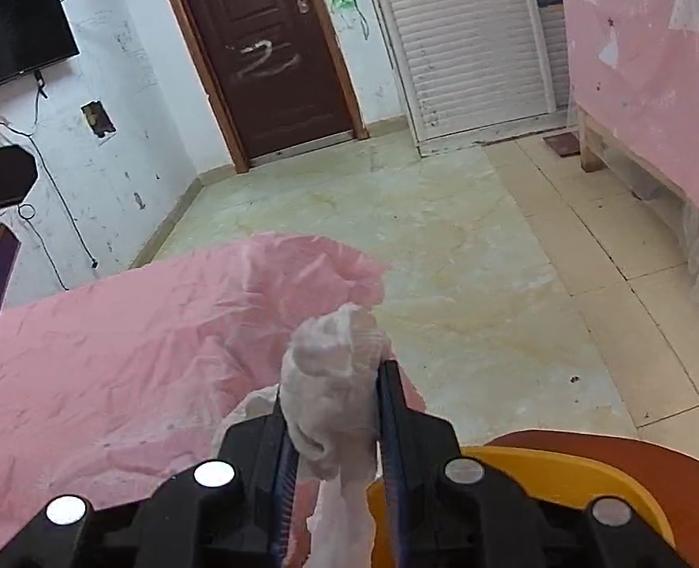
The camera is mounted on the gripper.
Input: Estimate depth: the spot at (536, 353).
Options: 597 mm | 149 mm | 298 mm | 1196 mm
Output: 1196 mm
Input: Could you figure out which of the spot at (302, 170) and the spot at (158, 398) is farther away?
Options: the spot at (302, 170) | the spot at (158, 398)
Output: the spot at (302, 170)
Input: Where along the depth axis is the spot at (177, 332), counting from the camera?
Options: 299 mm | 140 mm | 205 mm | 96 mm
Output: 299 mm
